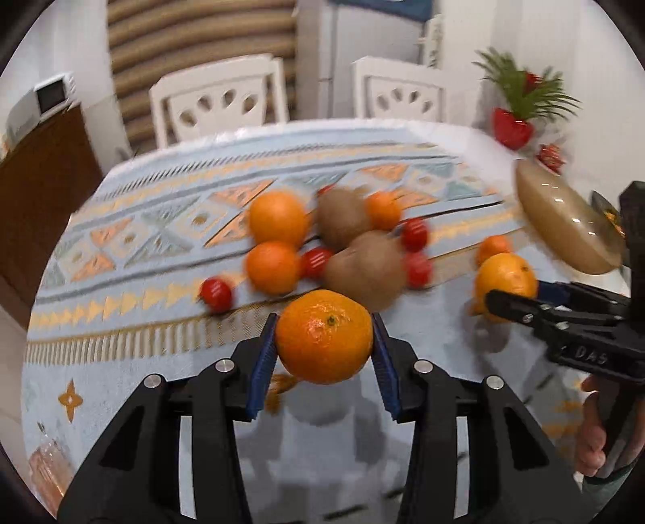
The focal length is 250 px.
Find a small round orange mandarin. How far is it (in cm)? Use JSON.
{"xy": [323, 337], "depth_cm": 9.1}
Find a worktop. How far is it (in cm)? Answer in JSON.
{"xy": [141, 323], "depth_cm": 17.0}
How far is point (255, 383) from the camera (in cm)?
7.1
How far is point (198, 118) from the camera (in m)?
0.531
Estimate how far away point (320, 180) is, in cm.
31.0
